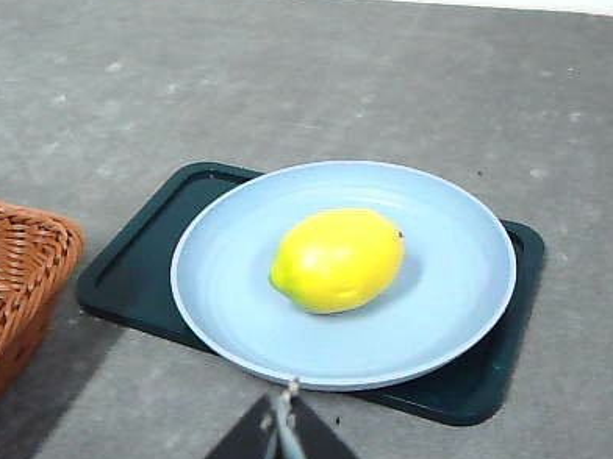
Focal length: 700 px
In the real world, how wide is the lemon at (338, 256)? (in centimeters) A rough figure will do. 7 cm
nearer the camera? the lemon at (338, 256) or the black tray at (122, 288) the lemon
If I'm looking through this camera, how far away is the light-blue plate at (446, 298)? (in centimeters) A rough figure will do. 41 cm
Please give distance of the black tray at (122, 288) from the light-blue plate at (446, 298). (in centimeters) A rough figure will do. 20 cm
